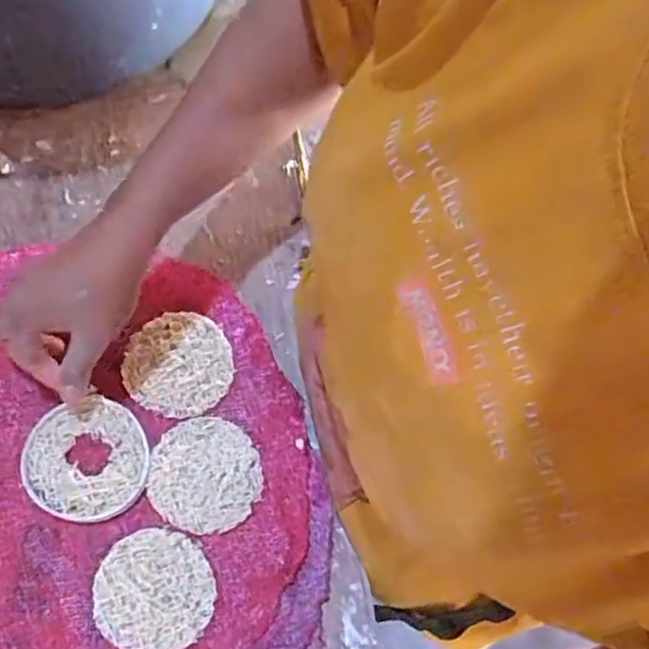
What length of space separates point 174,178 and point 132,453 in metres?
0.193

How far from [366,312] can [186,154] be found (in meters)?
0.172

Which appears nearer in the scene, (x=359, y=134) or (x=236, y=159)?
(x=359, y=134)

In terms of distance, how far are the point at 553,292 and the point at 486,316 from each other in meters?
0.032

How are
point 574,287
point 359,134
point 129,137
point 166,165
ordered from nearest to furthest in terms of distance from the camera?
point 574,287
point 359,134
point 166,165
point 129,137

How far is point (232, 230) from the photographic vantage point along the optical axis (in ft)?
1.818

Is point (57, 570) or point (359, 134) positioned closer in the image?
point (359, 134)

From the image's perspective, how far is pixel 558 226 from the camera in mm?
255

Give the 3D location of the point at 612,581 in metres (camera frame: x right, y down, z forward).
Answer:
(0.105, 0.094, 0.246)

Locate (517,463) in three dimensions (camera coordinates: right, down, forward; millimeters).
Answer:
(77, 56, 271)

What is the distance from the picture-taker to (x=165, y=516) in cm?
44.8

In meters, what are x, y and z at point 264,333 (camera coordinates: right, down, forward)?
(-0.047, 0.007, 0.512)

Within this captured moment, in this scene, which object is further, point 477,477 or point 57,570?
point 57,570

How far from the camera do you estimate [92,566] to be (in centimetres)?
43.4

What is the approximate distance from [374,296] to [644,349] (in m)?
0.124

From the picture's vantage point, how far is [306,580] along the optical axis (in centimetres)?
43.7

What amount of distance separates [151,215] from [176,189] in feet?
0.074

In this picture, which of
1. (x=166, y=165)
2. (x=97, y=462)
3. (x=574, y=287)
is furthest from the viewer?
(x=97, y=462)

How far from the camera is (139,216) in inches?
16.33

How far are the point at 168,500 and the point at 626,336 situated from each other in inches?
12.68

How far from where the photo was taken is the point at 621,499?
23.9 cm

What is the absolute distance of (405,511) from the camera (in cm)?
33.1

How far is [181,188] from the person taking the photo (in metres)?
0.422
